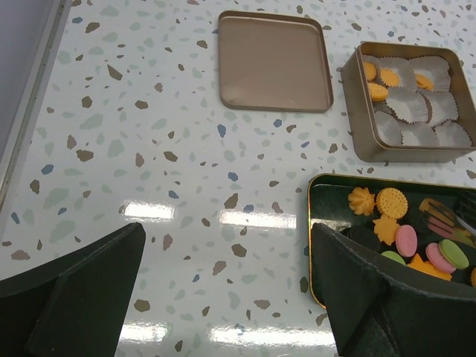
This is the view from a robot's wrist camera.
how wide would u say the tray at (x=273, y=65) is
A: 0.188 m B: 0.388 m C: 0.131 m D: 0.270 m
A: 0.188 m
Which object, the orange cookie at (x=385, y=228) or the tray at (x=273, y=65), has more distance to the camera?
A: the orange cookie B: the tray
B: the tray
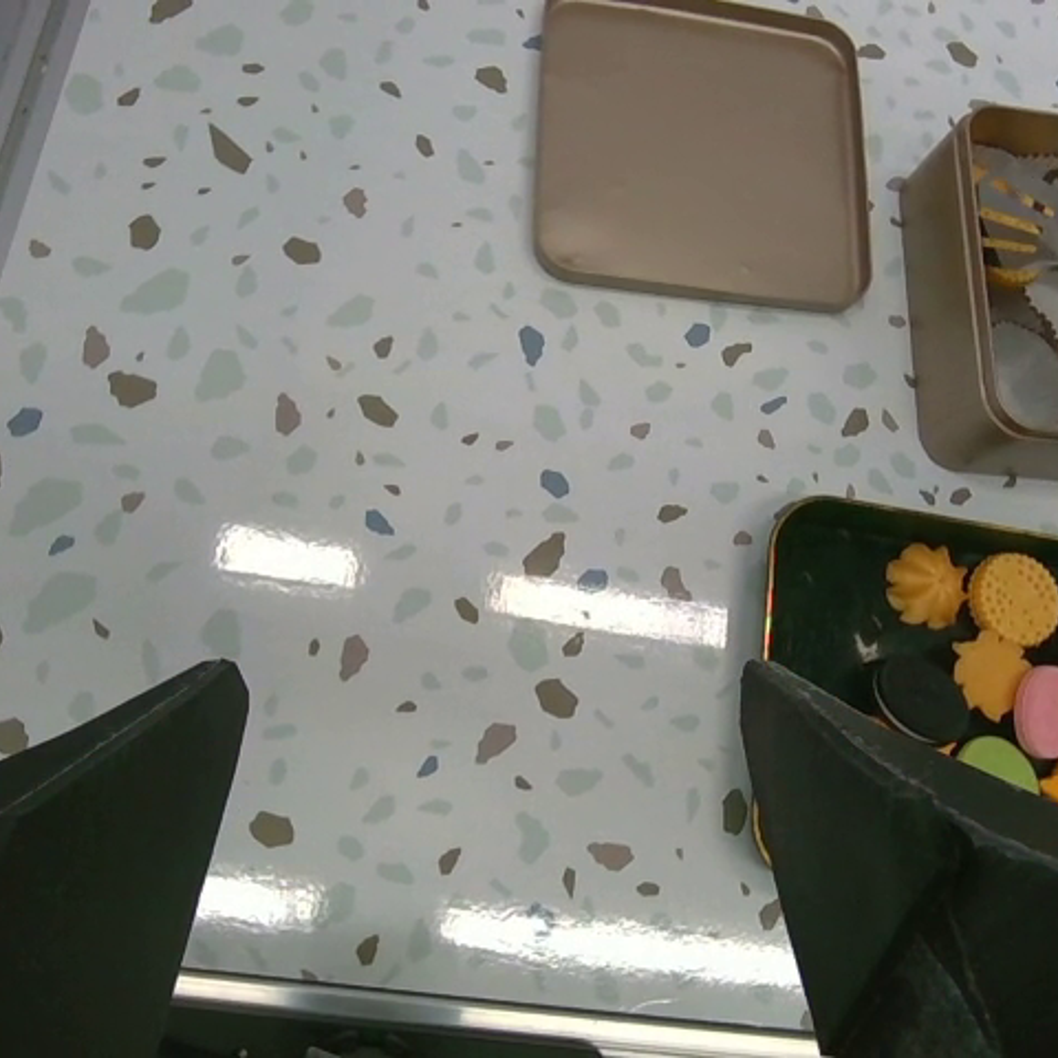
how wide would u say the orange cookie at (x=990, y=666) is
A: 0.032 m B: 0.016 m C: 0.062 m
A: 0.032 m
